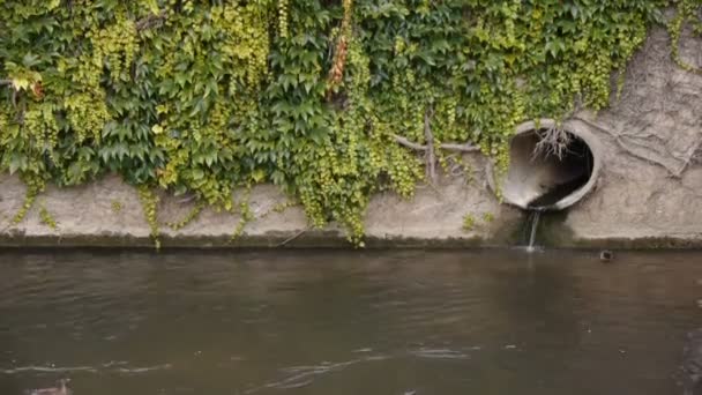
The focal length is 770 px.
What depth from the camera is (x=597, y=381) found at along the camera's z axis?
229 inches

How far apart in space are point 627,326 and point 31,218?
6226mm

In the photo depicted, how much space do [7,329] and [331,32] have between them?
4.11 m

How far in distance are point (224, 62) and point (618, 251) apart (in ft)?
15.4

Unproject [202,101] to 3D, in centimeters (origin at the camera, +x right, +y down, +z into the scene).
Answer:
(-151, -98, 781)

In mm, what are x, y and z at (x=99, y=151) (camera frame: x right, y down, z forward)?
(-2621, -476, 8000)

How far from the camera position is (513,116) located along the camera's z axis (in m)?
8.13

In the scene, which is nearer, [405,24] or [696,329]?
[696,329]

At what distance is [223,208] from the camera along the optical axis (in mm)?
8422

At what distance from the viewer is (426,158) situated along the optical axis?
27.3 ft

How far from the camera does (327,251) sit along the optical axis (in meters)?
8.49

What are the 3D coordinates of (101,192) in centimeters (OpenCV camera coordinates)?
(-274, -6, 840)

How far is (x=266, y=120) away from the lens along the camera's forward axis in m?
8.01

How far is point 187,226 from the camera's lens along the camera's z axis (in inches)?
334

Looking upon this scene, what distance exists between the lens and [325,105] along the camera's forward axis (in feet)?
26.4

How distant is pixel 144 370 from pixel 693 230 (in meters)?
5.98

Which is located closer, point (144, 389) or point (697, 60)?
point (144, 389)

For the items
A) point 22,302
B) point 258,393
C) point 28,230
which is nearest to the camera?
point 258,393

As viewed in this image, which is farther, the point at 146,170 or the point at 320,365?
the point at 146,170

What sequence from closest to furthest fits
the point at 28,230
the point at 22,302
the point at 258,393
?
the point at 258,393 < the point at 22,302 < the point at 28,230

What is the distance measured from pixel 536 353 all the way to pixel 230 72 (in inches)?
159

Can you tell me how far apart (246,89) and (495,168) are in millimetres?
2795

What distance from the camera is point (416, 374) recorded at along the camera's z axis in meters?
5.92
